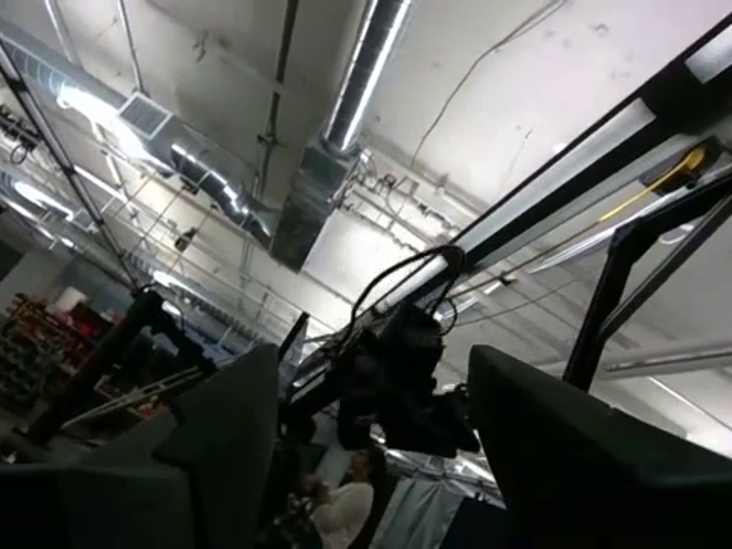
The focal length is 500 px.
How far does the camera sit from the point at (485, 328)? Report lengths in meters.
4.3
If I'm looking through this camera, how far away is the point at (700, 392)? Report lengths in meters.
3.6
If you measured from the camera, would the point at (183, 44) or the point at (662, 41) be closer?
point at (662, 41)
Depth estimate for the point at (496, 116), please. Report lengths in meters.
2.5
